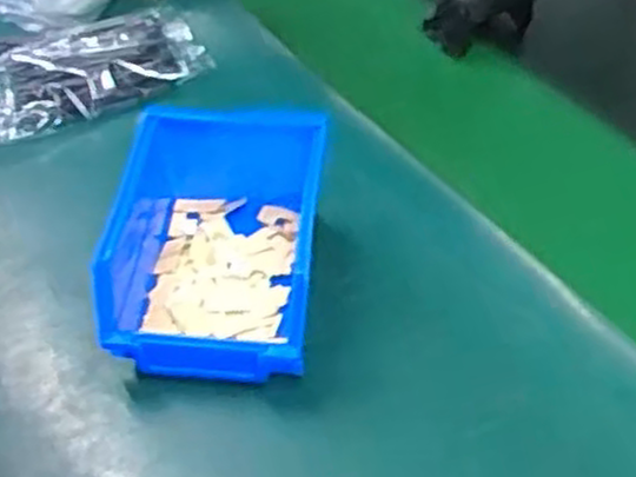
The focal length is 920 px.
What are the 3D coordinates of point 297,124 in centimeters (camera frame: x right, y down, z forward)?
(-1.2, -6.5, 52.0)

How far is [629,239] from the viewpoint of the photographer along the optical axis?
57.0 centimetres

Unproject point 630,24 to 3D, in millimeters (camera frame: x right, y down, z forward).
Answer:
(256, -176, 758)

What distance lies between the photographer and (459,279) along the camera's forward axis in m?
0.540

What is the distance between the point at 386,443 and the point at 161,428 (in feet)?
0.386

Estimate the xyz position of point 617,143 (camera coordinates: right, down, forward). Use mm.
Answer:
(196, -63, 608)

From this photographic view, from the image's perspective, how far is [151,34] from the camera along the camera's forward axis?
659mm

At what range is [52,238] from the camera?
0.568 metres

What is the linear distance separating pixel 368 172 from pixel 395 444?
18.1 cm

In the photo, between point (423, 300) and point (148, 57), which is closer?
point (423, 300)

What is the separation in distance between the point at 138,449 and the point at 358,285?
15.6 cm

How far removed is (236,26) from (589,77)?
12.16 inches

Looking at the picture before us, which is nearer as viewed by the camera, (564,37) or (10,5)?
(10,5)

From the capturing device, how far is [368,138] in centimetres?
60.6

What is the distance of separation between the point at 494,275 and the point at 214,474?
0.642 feet

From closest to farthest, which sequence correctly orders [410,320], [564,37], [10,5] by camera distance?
[410,320], [10,5], [564,37]

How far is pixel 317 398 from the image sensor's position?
50.0 cm

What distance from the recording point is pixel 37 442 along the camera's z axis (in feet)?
1.556

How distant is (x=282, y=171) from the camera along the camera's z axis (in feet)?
1.795

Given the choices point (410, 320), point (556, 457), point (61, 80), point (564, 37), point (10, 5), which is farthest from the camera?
point (564, 37)

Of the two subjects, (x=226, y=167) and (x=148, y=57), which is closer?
(x=226, y=167)

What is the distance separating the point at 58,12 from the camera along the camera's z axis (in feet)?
2.240

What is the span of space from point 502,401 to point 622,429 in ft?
0.197
